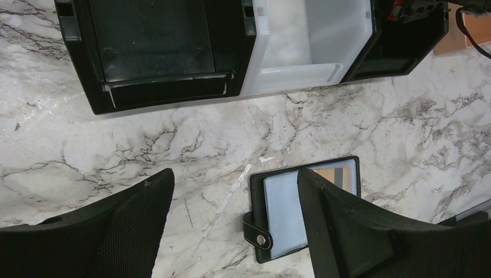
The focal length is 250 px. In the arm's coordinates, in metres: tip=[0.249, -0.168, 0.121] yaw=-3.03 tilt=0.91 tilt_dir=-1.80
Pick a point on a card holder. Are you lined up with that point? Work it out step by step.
Card holder: at (258, 237)
Spot straight below the gripper: (194, 156)
Gap right in the image ≈ 0.054 m
Gap up in the image ≈ -0.078 m
Image right, in the arm's axes = (cos(yaw), sin(yaw)) = (cos(-3.03), sin(-3.03)) = (-0.994, -0.111)
Image up, in the arm's axes = (-sin(yaw), cos(yaw)) = (0.111, -0.994)
Move = gap right × image right + gap up × image up = 0.054 × (-0.994, -0.111) + (-0.078) × (0.111, -0.994) = (-0.062, 0.072) m
Goal = tip + move = (0.249, -0.168) + (-0.062, 0.072) = (0.187, -0.096) m
Length of the move = √((-0.062)² + 0.072²) = 0.095 m
Lined up (within 0.02 m)? 0.095 ≥ 0.02, so no
